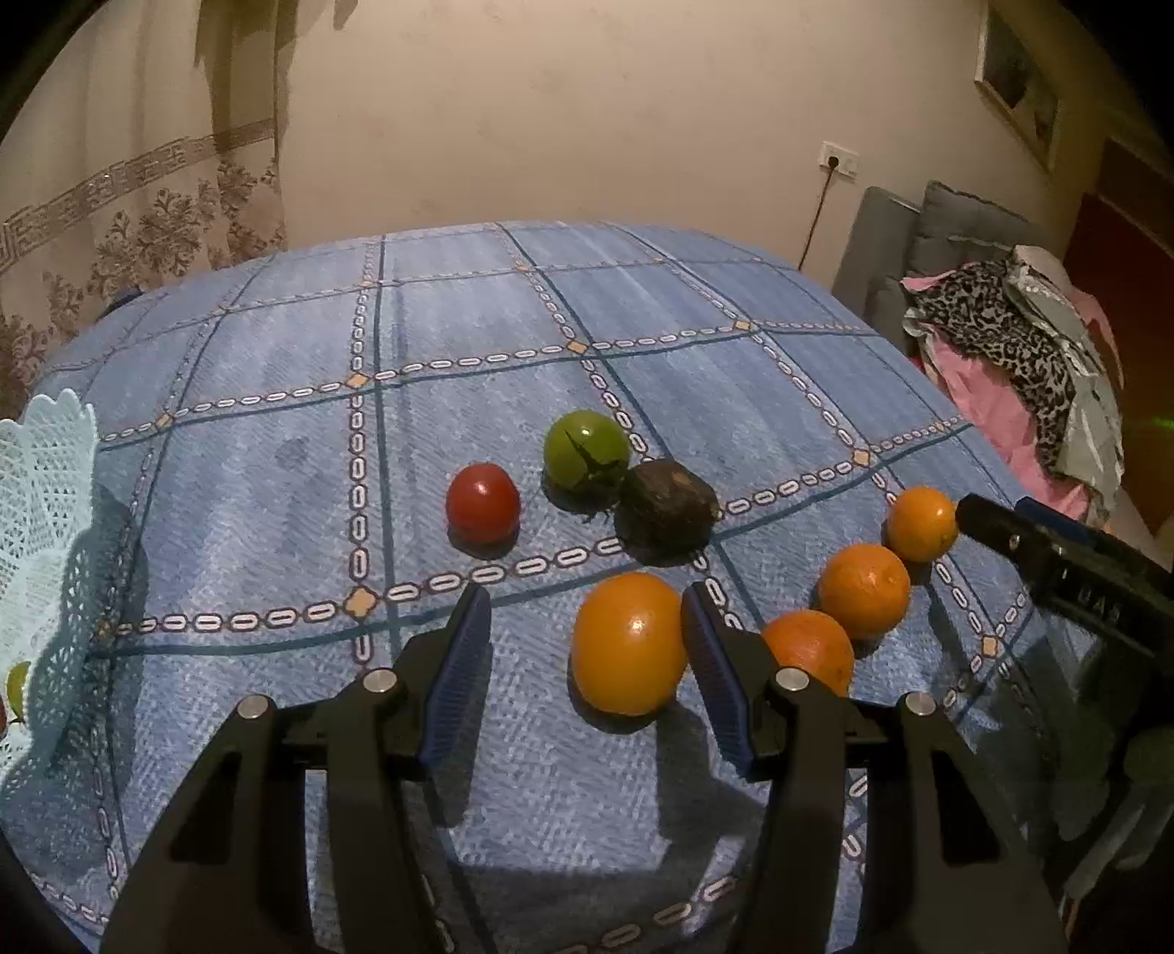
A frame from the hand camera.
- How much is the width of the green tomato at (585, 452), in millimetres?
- 33 mm
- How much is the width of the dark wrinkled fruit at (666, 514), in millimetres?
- 37 mm
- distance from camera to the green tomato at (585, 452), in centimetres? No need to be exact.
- 17 cm
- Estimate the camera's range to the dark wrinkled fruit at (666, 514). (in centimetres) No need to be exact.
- 16 cm
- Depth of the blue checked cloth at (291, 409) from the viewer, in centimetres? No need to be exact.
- 20 cm
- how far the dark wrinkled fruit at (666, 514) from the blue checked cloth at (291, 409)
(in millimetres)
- 190 mm
